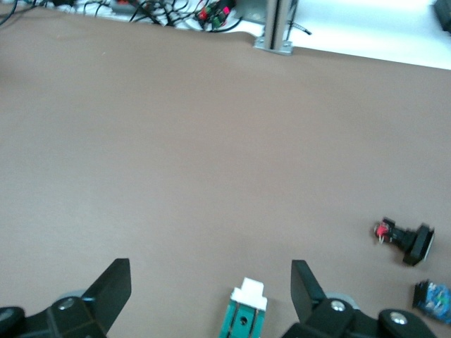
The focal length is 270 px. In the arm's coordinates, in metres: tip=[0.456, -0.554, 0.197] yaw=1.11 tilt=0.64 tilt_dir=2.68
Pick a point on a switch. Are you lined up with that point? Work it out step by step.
Switch: at (244, 316)
Where the gripper would land if lowered vertically: (221, 308)
Error right in the image: about 0.026 m
Error up in the image: about -0.013 m
Image right, in the arm's axes = (cos(yaw), sin(yaw)) = (cos(1.11), sin(1.11)) = (0.445, 0.896)
Image up, in the arm's axes = (-sin(yaw), cos(yaw)) = (-0.896, 0.445)
Move = error right * image right + error up * image up = 0.026 * (0.445, 0.896) + (-0.013) * (-0.896, 0.445) = (0.023, 0.018) m
New position = tip + move = (0.456, -0.554) + (0.023, 0.018) = (0.479, -0.536) m
Distance to move = sqrt(0.023^2 + 0.018^2) = 0.029 m
Lined up (within 0.02 m)? 0.029 >= 0.02, so no
